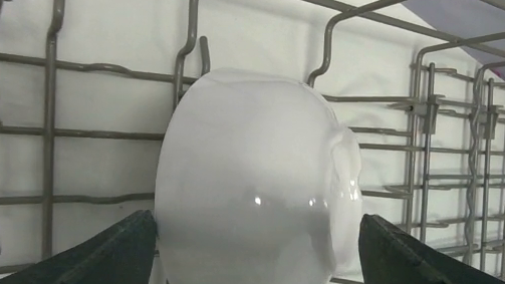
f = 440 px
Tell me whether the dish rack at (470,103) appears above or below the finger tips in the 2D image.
The dish rack at (470,103) appears above the finger tips in the 2D image.
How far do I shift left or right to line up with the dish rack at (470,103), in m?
0.173 metres right or so.
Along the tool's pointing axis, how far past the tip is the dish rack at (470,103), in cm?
About 18.9 centimetres along the axis.
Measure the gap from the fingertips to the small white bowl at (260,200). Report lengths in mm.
About 12 millimetres straight-line.
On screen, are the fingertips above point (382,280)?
Yes.
